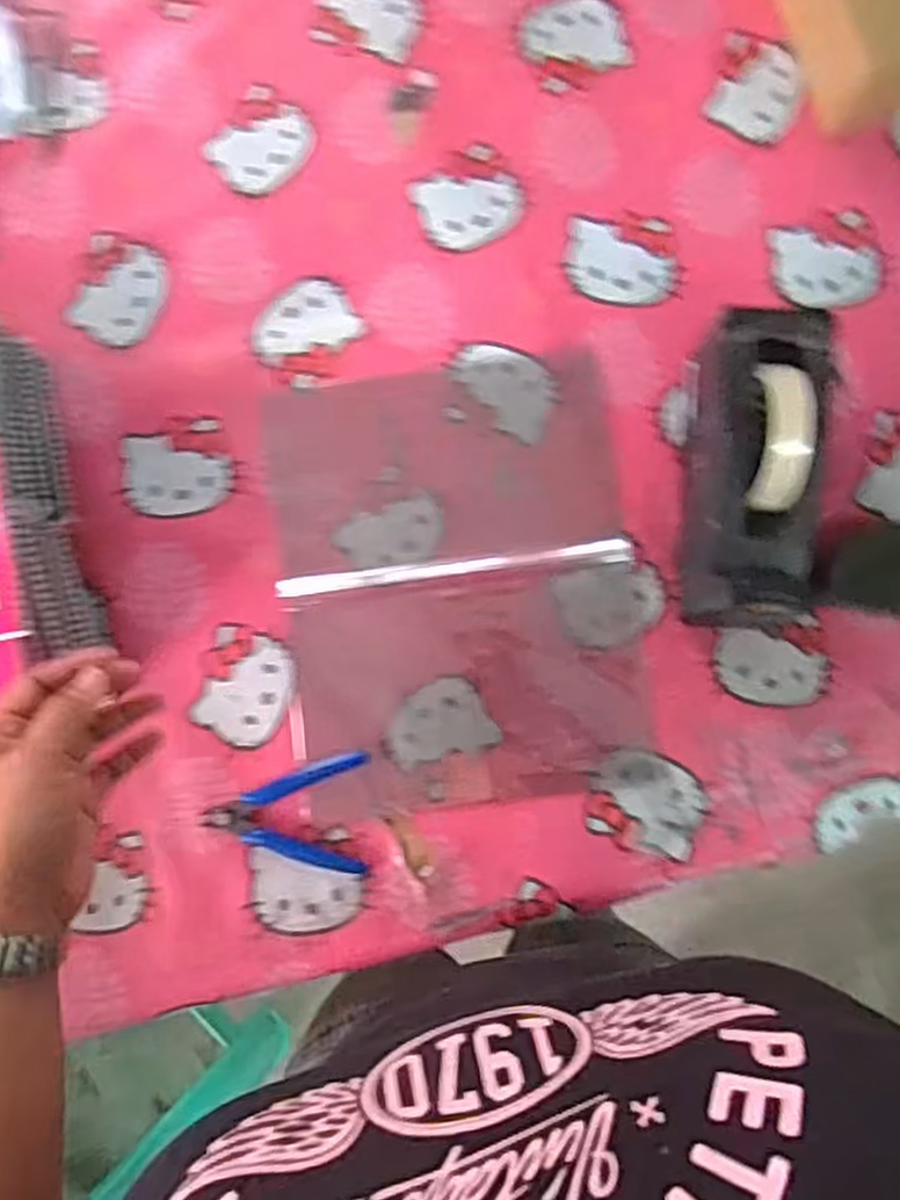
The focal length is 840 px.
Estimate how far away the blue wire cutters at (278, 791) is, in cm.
60.2
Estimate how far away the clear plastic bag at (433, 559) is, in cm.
61.8
